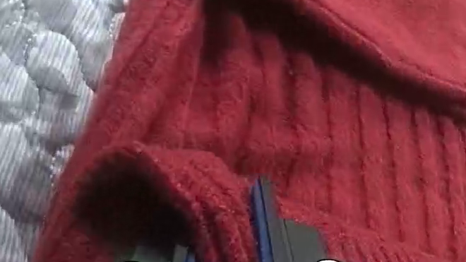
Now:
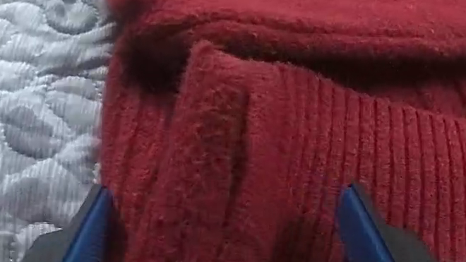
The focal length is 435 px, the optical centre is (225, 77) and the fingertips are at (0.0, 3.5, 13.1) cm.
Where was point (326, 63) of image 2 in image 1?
[311, 24]
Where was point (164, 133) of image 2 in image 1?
[192, 14]
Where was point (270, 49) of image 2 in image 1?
out of view
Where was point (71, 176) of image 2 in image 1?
[97, 12]
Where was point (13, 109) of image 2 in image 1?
out of view
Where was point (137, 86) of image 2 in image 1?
out of view
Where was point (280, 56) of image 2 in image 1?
[286, 2]
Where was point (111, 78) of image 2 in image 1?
out of view
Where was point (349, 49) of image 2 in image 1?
[330, 23]
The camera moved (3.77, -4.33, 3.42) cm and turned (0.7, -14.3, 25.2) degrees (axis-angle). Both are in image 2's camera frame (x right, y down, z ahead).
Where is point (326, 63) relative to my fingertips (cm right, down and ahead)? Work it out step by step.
In image 1: (311, 24)
Lens distortion: small
Corrected for the turn = (311, 24) rotated by (-0.7, 14.3, -25.2) degrees = (395, -33)
Shift in y = -33 - 63 = -96 px
Pixels from centre = -33 - 77 = -110 px
Depth = (focal length · move down - pixels from centre · move ahead) / shift = (435 · (-4.33) - (-110) · 3.42) / (-96) = (-1883.55 - (-376.2)) / (-96) = -1507.35 / (-96) = 15.7 cm
Right of the camera = (x - centre x) · depth / focal length = (326 - 225) · 15.7 / 435 = 3.6 cm
Down from the camera = (y - centre y) · depth / focal length = (63 - 77) · 15.7 / 435 = -0.5 cm
Offset = (right, down, depth) - fingertips = (3.6, -0.5, 15.7) - (0.0, 3.5, 13.1) = (3.6, -4.0, 2.6) cm
Would the fingertips close on that exact spot? no
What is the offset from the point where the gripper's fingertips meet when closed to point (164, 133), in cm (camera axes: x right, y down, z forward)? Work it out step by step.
In image 1: (192, 14)
Lens distortion: small
Corrected for the turn = (192, 14) rotated by (-0.7, 14.3, -25.2) degrees = (275, 15)
Shift in y = 15 - 133 = -118 px
Pixels from centre = 15 - 77 = -62 px
Depth = (focal length · move down - pixels from centre · move ahead) / shift = (435 · (-4.33) - (-62) · 3.42) / (-118) = (-1883.55 - (-212.04)) / (-118) = -1671.51 / (-118) = 14.2 cm
Right of the camera = (x - centre x) · depth / focal length = (164 - 225) · 14.2 / 435 = -2.0 cm
Down from the camera = (y - centre y) · depth / focal length = (133 - 77) · 14.2 / 435 = 1.8 cm
Offset = (right, down, depth) - fingertips = (-2.0, 1.8, 14.2) - (0.0, 3.5, 13.1) = (-2.0, -1.7, 1.1) cm
Would the fingertips close on that exact spot? no
